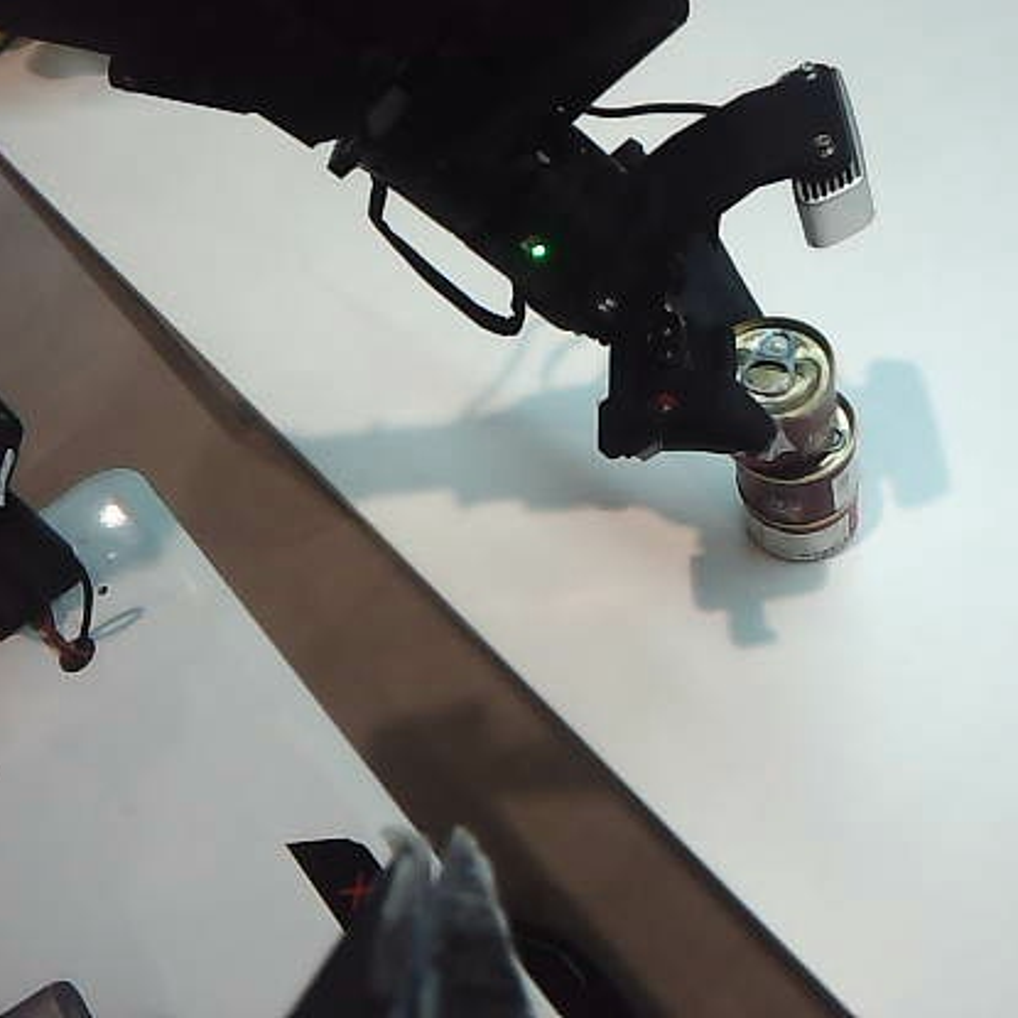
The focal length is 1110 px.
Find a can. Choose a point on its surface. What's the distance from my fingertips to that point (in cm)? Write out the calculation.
Where the fingertips would meet: at (439, 860), depth ~ 9.6 cm
Can: at (783, 356), depth ~ 44.4 cm
Forward = object depth - fingertip depth = 44.4 - 9.6 = 34.8 cm
Right of the fingertips ~ 10.4 cm
Down from the fingertips ~ -6.5 cm
Total distance = sqrt(forward**2 + right**2 + down**2) = sqrt(34.8**2 + 10.4**2 + (-6.5)**2) = 36.9 cm
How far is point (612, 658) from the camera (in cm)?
51.9
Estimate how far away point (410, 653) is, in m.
1.457
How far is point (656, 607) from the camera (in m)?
0.528
